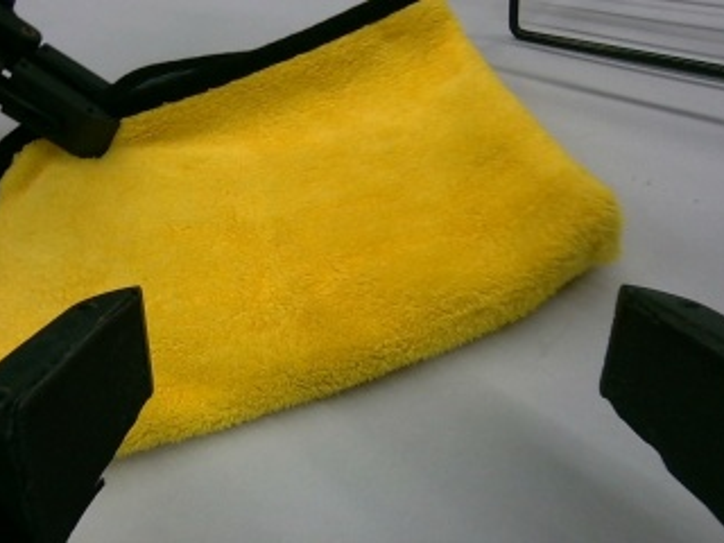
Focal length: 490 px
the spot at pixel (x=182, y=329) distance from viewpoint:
6.0in
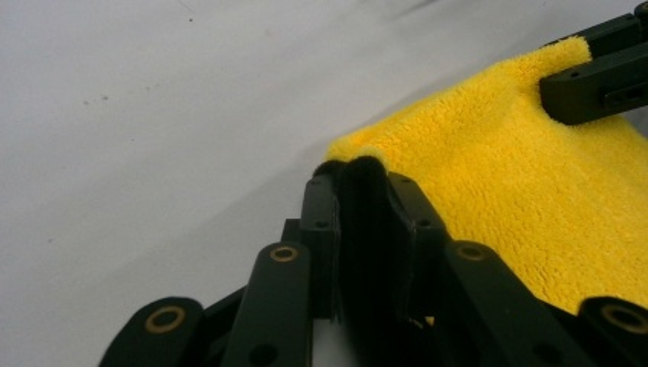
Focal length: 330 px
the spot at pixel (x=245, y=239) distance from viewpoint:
4.2in
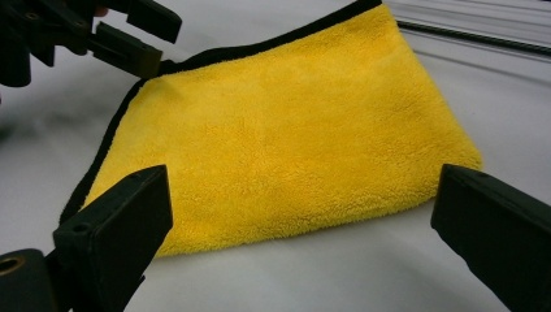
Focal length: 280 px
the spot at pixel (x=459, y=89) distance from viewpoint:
6.8in
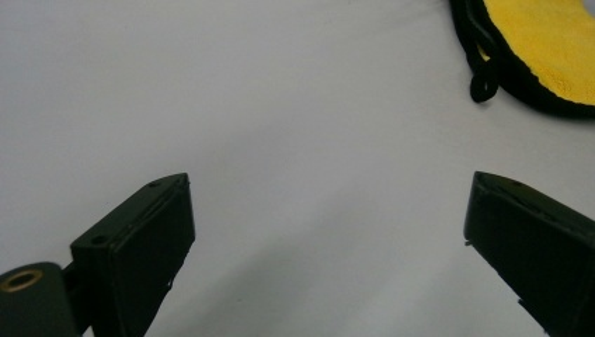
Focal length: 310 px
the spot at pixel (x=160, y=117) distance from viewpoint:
7.7in
